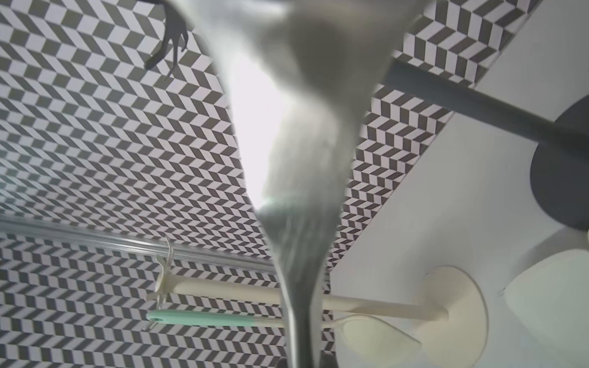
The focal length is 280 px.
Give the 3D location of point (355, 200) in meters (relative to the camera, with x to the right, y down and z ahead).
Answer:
(0.139, 0.037, 0.643)

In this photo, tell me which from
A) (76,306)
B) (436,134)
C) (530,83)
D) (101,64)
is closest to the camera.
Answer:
(530,83)

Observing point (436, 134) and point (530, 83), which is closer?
point (530, 83)

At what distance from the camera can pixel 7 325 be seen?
0.519 m

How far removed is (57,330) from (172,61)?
573 mm

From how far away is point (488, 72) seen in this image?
1.438 ft

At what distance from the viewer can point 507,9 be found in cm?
40.8

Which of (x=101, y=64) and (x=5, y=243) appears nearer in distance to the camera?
(x=101, y=64)

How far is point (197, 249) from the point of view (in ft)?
2.548

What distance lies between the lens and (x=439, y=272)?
421 mm

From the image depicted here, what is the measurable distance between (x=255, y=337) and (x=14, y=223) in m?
0.640

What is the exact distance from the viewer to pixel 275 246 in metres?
0.074

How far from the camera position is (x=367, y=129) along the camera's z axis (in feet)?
1.727

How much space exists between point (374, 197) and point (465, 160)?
0.222 meters

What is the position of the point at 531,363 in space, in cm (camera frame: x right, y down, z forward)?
(24.6, 17.4, 28.9)

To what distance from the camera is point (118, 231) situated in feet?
2.353

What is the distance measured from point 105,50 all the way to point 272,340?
2.280ft

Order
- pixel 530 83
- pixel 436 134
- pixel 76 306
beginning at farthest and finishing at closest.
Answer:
pixel 76 306, pixel 436 134, pixel 530 83

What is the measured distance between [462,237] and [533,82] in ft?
0.649

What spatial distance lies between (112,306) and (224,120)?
19.32 inches

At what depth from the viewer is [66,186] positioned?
60.3 centimetres

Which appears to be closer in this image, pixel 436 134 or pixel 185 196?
pixel 436 134

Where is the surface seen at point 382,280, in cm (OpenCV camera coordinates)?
(17.1, 17.6, 53.9)
